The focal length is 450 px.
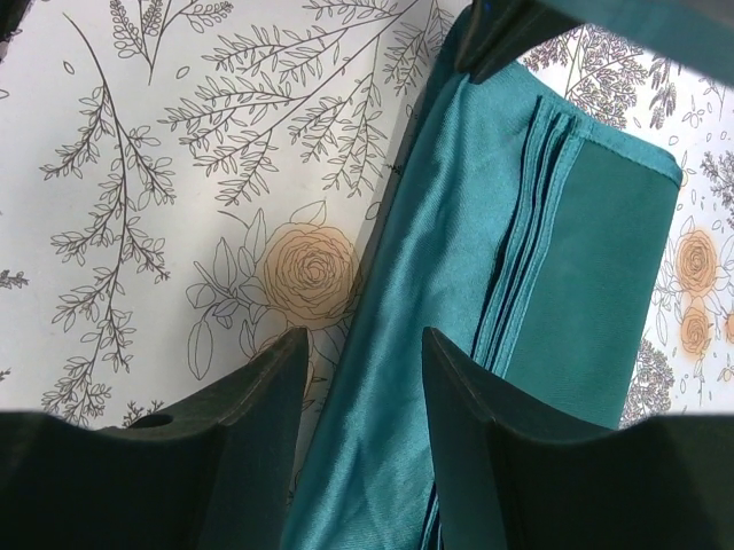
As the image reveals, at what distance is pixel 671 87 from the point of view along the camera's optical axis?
257mm

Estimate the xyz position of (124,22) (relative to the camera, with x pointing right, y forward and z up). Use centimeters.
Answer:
(-8.0, 14.7, 8.5)

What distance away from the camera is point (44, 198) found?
138 mm

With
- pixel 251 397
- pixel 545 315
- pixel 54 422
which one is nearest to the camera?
pixel 54 422

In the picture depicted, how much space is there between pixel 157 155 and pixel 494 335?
0.498ft

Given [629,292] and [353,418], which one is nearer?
[353,418]

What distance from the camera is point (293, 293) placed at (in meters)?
0.170

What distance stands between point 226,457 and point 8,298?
11.4 cm

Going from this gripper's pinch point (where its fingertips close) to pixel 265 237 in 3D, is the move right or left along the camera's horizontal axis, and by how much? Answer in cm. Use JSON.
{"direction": "left", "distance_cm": 3.6}

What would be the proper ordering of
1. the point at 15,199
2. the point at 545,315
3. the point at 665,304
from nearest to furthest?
1. the point at 15,199
2. the point at 545,315
3. the point at 665,304

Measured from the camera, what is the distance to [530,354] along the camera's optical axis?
208mm

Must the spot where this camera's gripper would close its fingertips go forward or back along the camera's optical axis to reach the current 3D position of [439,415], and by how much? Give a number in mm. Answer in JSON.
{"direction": "back", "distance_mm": 39}

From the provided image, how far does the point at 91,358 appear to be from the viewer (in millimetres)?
144

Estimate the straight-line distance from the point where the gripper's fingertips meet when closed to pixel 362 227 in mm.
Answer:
51

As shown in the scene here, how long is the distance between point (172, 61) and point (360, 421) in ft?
0.475

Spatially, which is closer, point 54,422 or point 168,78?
point 54,422

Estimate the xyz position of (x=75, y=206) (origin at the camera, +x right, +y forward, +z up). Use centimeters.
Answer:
(-9.3, 14.2, 2.3)

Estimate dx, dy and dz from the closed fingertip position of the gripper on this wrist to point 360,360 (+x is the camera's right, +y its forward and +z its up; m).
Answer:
(-0.001, 0.023, -0.011)

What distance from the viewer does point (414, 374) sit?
181 mm

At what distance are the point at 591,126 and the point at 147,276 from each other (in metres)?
0.211

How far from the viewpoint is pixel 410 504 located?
0.181m

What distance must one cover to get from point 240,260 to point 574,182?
159 mm

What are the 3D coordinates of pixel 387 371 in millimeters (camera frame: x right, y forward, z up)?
(8, 177, -36)

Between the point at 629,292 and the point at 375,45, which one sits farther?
the point at 629,292

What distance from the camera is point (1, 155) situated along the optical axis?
0.440 feet

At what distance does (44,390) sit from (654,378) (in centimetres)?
28.7

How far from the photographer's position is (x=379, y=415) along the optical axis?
0.575ft
